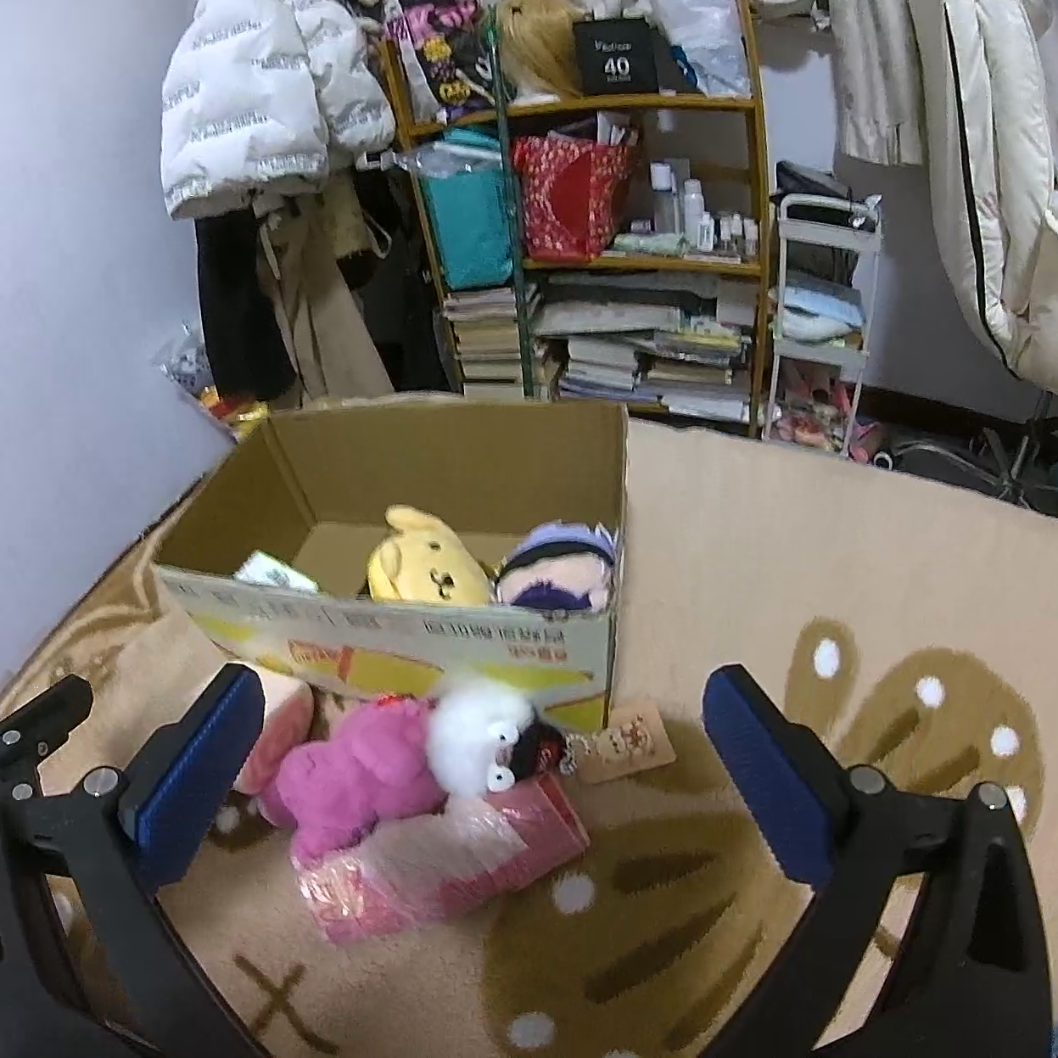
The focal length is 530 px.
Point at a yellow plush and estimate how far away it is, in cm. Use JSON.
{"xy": [427, 562], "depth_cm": 28.4}
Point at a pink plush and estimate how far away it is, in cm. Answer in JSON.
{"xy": [359, 774], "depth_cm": 22.7}
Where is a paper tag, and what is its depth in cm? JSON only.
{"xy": [626, 744], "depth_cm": 24.8}
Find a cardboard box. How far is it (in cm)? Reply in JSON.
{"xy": [401, 642], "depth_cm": 22.3}
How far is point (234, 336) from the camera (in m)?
0.977
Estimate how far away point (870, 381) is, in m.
1.040
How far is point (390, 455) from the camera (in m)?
0.339
